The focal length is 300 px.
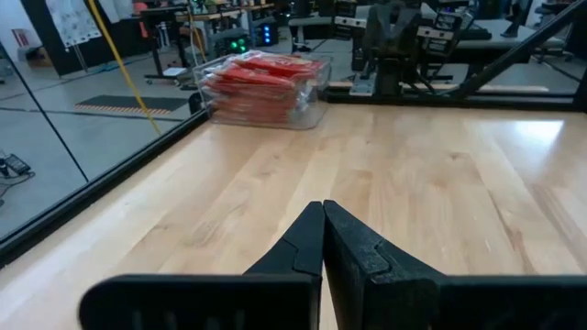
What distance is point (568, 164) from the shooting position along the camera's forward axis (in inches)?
15.82

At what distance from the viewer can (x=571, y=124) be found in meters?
0.51

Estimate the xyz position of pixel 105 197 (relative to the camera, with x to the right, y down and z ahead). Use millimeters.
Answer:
(-258, 40, 400)

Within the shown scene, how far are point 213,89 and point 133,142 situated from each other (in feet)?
7.99

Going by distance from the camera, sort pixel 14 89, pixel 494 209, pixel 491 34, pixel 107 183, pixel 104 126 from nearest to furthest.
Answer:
1. pixel 494 209
2. pixel 107 183
3. pixel 491 34
4. pixel 104 126
5. pixel 14 89

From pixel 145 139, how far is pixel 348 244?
2966 millimetres

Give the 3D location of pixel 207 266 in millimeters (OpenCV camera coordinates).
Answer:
(-85, 95, 286)

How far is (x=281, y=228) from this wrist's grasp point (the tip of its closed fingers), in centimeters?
22.4

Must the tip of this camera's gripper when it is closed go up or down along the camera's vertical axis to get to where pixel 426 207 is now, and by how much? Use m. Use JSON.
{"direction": "down", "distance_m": 0.027}

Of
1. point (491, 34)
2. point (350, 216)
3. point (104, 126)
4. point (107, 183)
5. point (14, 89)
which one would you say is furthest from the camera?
point (14, 89)

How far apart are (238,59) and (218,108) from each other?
105 millimetres

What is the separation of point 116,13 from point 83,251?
18.530ft

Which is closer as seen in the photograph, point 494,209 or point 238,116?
point 494,209

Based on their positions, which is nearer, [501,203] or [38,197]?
[501,203]

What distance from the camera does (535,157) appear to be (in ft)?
1.39

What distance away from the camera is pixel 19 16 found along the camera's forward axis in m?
4.79

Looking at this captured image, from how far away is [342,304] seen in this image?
0.08m

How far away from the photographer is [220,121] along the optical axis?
0.61 meters

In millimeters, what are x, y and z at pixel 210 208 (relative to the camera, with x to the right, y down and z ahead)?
(-105, 50, 365)

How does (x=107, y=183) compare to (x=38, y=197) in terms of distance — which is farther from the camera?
(x=38, y=197)

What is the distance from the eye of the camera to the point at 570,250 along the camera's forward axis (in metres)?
0.27

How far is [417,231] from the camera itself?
1.016 ft

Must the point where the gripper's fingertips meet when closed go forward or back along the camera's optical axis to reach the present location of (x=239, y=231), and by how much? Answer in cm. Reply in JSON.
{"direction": "forward", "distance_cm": 21.7}

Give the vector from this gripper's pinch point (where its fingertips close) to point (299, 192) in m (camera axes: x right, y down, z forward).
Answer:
(-0.006, 0.012, 0.275)

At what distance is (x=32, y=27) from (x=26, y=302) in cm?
672.7

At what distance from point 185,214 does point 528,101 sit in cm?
64.9

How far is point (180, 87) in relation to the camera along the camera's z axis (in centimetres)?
412.3
